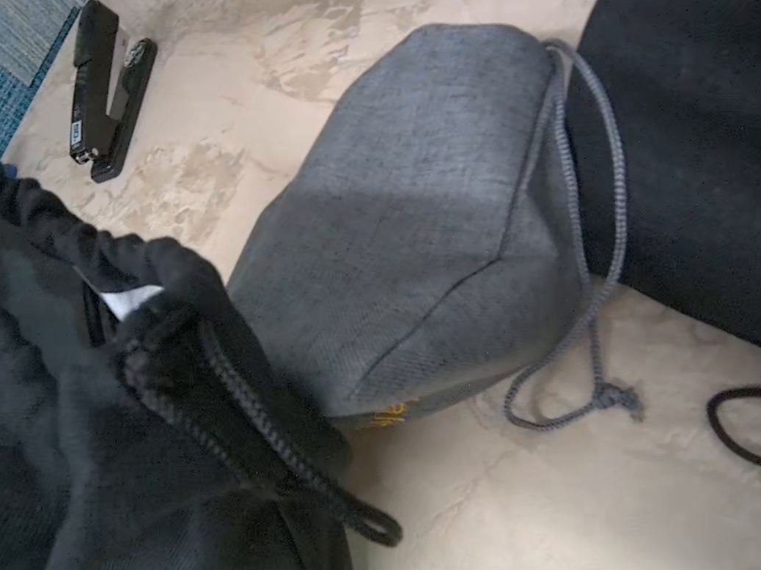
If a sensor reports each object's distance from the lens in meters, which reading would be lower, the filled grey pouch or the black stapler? The filled grey pouch.
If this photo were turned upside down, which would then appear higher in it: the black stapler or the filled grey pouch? The filled grey pouch.
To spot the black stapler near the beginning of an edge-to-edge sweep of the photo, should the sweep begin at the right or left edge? Left.
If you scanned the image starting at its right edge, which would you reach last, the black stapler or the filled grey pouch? The black stapler.
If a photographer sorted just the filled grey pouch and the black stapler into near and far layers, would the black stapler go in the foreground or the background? The background.
